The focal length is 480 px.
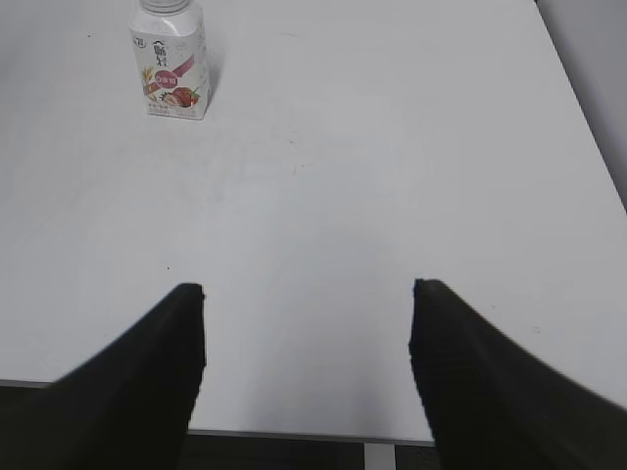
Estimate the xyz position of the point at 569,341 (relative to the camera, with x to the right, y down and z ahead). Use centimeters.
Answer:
(19.3, 9.4, 36.9)

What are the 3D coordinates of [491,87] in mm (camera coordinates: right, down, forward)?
(197, -146, 543)

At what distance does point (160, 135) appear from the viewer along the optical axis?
45.1cm

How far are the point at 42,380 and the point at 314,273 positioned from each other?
19.9 cm

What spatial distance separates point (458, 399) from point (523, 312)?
1.051 feet

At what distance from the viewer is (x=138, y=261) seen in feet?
1.224

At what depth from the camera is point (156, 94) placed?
44.5 cm

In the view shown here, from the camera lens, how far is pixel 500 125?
507mm

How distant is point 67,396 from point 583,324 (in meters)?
0.397

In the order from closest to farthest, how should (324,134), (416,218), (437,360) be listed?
(437,360) < (416,218) < (324,134)

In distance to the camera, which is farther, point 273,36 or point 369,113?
point 273,36

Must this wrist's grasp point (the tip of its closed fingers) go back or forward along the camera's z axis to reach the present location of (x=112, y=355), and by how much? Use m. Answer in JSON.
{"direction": "back", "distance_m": 0.037}

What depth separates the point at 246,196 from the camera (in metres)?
0.420

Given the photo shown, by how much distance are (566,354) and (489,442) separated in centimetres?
33.4

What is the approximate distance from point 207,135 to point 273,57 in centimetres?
13.9

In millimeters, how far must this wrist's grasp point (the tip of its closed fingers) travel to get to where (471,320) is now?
41

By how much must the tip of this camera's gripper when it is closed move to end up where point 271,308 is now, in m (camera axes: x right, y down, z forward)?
(-0.032, 0.043, 0.239)

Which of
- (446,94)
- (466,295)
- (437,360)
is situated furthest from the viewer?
(446,94)

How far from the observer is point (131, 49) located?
520mm

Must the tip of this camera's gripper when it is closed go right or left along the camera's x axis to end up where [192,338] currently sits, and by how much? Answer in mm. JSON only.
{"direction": "left", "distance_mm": 26}

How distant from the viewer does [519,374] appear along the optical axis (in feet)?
0.257

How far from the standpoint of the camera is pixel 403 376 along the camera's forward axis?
0.340 m

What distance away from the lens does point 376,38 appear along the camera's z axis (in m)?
0.576

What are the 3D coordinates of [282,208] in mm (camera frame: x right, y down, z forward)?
(-29, -8, 417)

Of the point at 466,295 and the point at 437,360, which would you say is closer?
the point at 437,360

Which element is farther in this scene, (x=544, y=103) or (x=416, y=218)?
(x=544, y=103)

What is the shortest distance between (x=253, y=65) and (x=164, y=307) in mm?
463
